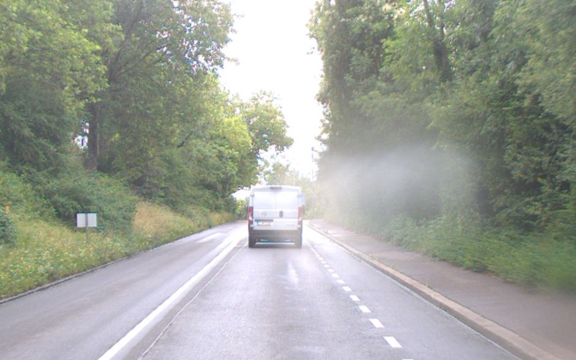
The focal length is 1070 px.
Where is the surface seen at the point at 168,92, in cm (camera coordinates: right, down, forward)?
(-609, -426, 5483)

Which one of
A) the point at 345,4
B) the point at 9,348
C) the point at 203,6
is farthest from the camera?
the point at 203,6

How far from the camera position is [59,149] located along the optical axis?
129 feet

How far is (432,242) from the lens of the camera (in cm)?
2932

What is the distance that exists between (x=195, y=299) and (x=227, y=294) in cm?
81

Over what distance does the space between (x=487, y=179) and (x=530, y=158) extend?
395 cm

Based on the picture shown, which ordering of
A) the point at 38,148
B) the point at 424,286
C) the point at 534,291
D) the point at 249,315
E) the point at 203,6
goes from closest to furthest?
the point at 249,315
the point at 534,291
the point at 424,286
the point at 38,148
the point at 203,6

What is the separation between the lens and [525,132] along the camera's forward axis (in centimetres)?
1991

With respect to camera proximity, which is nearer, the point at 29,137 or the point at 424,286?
the point at 424,286

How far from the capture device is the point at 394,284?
21208 millimetres

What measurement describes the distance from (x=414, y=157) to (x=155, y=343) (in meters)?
24.4

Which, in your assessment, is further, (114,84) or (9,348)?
(114,84)

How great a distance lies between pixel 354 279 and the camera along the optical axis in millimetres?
22634

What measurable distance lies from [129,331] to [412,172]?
89.5 feet

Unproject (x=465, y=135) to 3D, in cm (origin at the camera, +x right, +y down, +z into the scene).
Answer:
(423, -101, 2551)

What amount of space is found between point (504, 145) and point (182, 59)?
34.4m

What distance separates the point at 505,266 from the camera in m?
19.1

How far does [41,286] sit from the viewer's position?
75.1 ft

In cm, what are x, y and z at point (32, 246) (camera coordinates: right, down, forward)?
(-610, 152, 2561)

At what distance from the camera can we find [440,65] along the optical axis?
31344 millimetres

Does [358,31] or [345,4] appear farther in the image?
[345,4]

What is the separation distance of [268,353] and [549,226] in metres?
10.7

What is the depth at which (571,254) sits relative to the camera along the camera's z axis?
16.8 m
